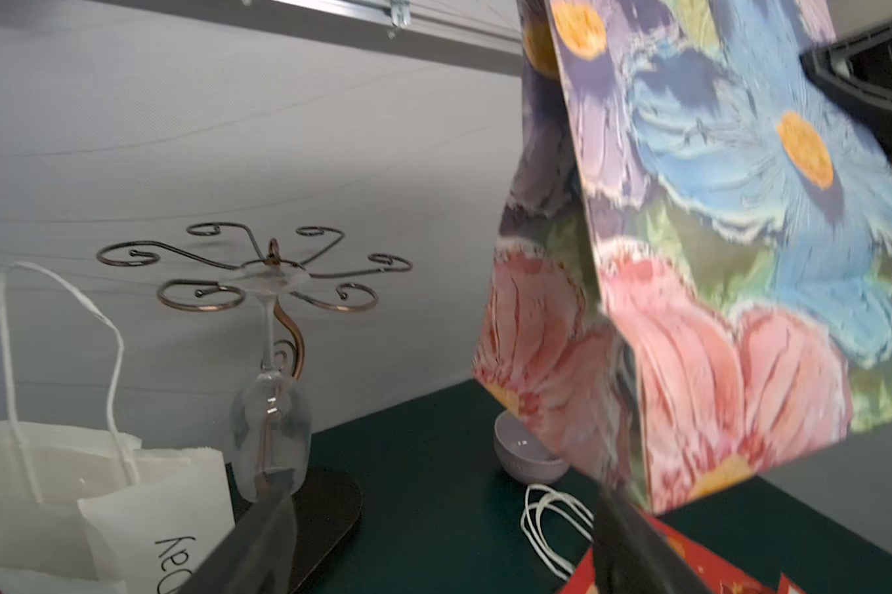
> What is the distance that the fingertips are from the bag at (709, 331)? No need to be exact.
11 centimetres
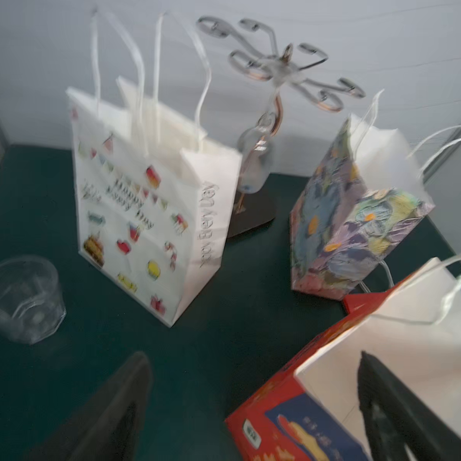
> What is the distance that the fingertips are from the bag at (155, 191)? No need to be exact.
24 centimetres
